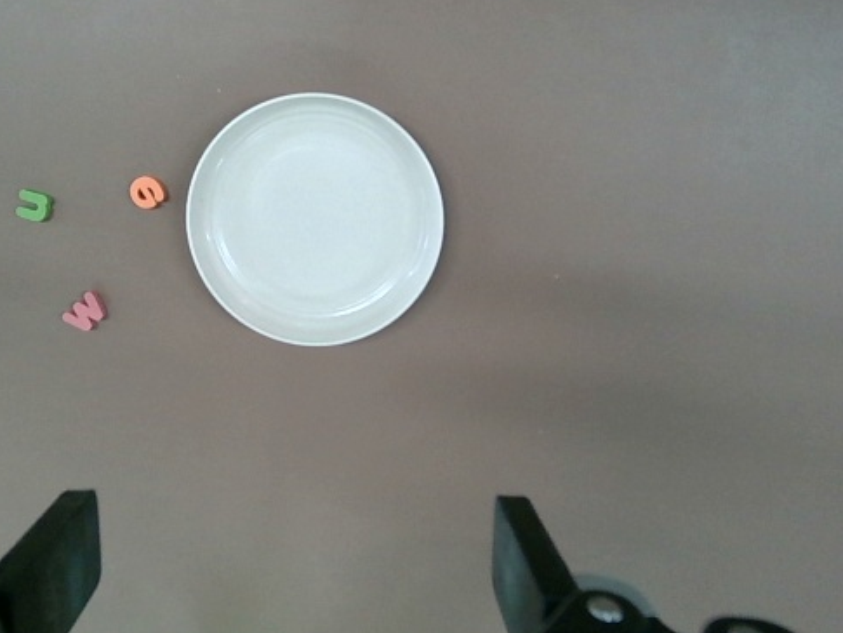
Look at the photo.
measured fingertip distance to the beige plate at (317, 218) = 39 centimeters.
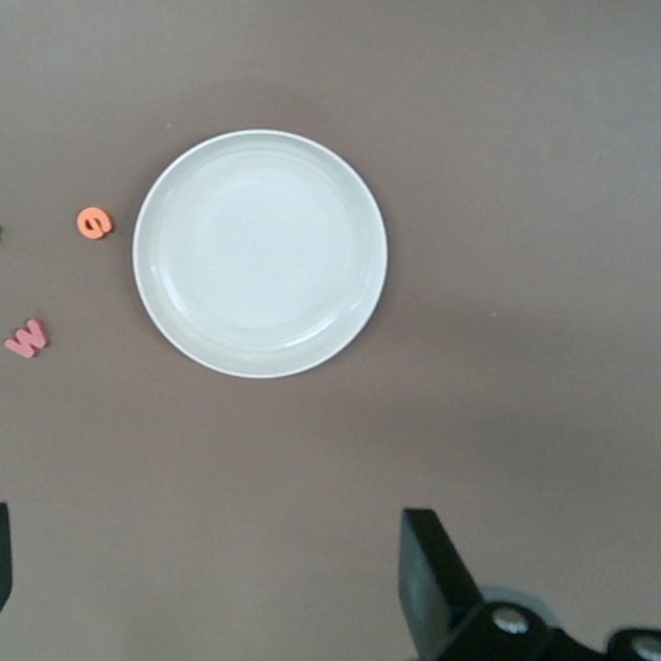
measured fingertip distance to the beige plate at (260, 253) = 39 centimeters.
